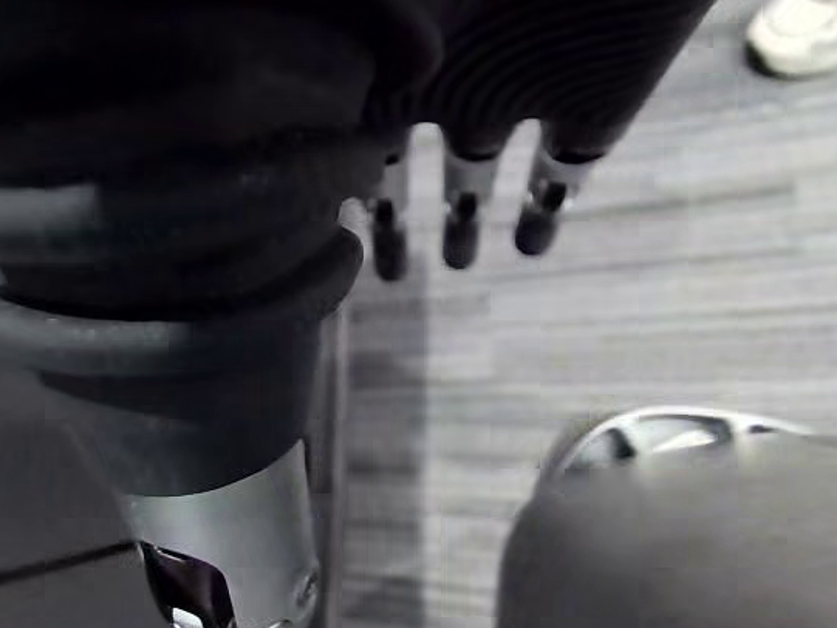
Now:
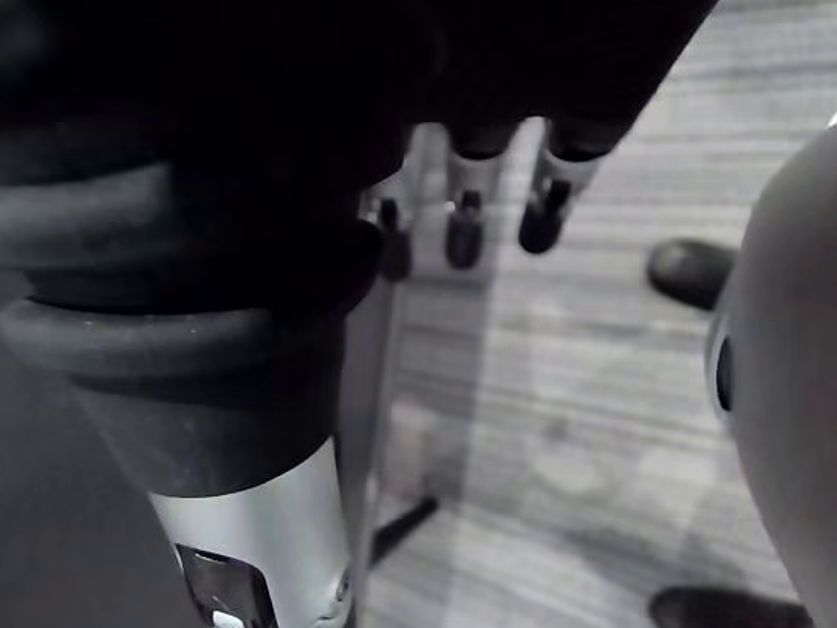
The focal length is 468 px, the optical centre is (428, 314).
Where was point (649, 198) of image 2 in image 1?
[574, 370]
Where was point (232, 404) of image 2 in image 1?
on the gripper
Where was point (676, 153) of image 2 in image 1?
[590, 327]
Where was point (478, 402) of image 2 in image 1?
[438, 609]
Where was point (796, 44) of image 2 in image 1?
[671, 229]
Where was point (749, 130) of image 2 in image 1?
[649, 304]
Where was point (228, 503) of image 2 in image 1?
on the gripper
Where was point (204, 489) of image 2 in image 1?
on the gripper
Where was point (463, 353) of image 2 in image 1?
[413, 550]
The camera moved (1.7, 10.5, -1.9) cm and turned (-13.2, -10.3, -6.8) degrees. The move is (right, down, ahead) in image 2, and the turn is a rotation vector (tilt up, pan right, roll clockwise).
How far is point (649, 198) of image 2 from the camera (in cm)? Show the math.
Same point in image 1: (574, 370)
Lens distortion: small
Without the rotation = (574, 370) rotated by (13.2, 10.3, 6.8) degrees = (670, 285)
Disparity in y = 285 - 198 = 87 px
Pixels from centre = 285 - 314 = -29 px
Depth = (focal length * move down - pixels from centre * move ahead) / disparity = (468 * 10.5 - (-29) * (-1.9)) / 87 = (4914 - 55.1) / 87 = 4858.9 / 87 = 55.8 cm
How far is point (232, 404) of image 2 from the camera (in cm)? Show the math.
Same point in image 1: it moves with the camera, so can't triangulate
Depth: about 6.3 cm
